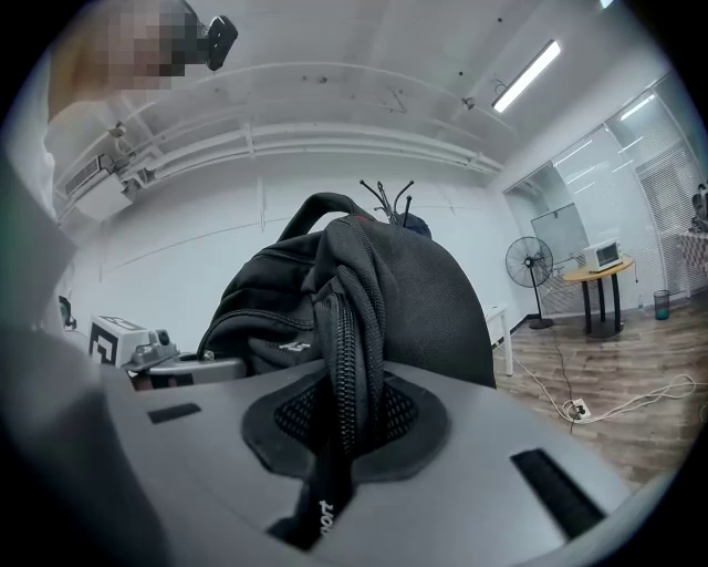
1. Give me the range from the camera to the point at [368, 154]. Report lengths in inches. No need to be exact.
Approx. 77 in
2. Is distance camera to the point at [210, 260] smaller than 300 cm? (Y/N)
Y
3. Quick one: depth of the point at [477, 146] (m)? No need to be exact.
Approx. 2.06 m
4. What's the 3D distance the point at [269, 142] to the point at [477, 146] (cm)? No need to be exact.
Approx. 326 cm
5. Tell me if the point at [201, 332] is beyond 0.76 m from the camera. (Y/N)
Y
